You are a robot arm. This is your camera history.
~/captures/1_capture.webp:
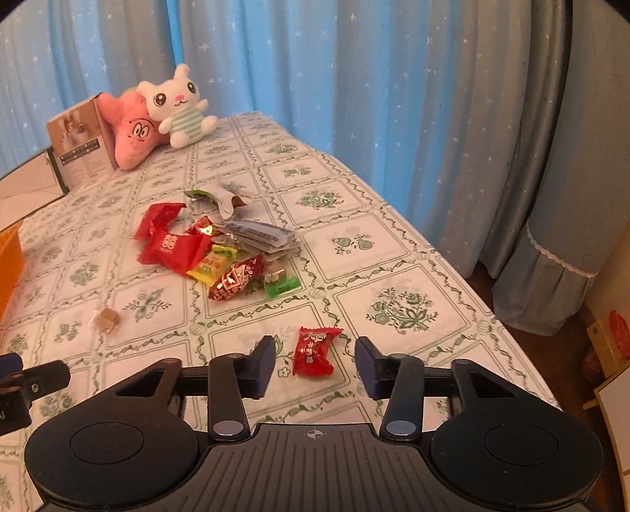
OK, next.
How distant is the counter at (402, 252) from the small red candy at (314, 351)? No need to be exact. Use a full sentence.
The segment joining the small red candy at (314, 351) and the counter at (402, 252) has a length of 0.14 m.
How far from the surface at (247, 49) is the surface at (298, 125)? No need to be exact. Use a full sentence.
The segment joining the surface at (298, 125) and the surface at (247, 49) has a length of 0.29 m.
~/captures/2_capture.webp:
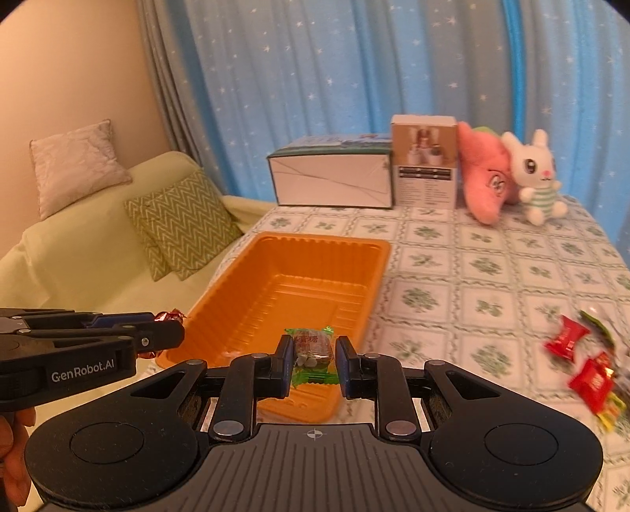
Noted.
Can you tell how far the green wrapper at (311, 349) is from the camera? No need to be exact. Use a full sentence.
By my estimate, the green wrapper at (311, 349) is 0.13 m from the camera.
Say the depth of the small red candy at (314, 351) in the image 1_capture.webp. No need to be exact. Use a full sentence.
The image puts the small red candy at (314, 351) in the image 1_capture.webp at a depth of 0.18 m.
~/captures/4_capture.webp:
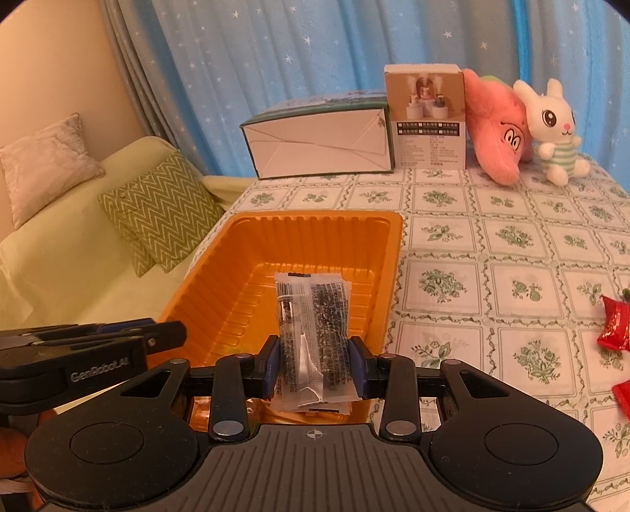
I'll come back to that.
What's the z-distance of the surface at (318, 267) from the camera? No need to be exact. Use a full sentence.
The image puts the surface at (318, 267) at a depth of 0.36 m.
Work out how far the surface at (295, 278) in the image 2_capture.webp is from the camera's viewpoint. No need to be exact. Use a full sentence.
From the lens, the surface at (295, 278) in the image 2_capture.webp is about 0.47 m away.
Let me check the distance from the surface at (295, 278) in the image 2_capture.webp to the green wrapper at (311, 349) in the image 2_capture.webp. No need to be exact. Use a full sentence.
Between the surface at (295, 278) in the image 2_capture.webp and the green wrapper at (311, 349) in the image 2_capture.webp, the distance is 0.34 m.
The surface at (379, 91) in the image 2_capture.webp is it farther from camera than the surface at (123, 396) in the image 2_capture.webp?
yes
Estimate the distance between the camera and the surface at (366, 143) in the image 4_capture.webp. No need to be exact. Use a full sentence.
The surface at (366, 143) in the image 4_capture.webp has a depth from the camera of 0.47 m.
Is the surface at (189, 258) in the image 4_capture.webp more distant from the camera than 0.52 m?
yes
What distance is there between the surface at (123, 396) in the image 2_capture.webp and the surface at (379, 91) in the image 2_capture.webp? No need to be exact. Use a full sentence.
In the real scene, the surface at (123, 396) in the image 2_capture.webp and the surface at (379, 91) in the image 2_capture.webp are separated by 0.99 m, point to point.
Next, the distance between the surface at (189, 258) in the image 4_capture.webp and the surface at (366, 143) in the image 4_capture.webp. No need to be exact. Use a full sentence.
The vector from the surface at (189, 258) in the image 4_capture.webp to the surface at (366, 143) in the image 4_capture.webp has a length of 0.84 m.
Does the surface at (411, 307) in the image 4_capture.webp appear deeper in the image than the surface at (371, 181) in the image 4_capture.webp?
no
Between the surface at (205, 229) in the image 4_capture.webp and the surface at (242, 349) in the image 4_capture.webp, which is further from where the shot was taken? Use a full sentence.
Measured from the camera, the farther of the surface at (242, 349) in the image 4_capture.webp and the surface at (205, 229) in the image 4_capture.webp is the surface at (205, 229) in the image 4_capture.webp.
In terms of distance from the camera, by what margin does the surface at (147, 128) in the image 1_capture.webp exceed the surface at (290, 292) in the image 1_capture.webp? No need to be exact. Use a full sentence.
From the camera, the surface at (147, 128) in the image 1_capture.webp is more distant than the surface at (290, 292) in the image 1_capture.webp by 0.27 m.
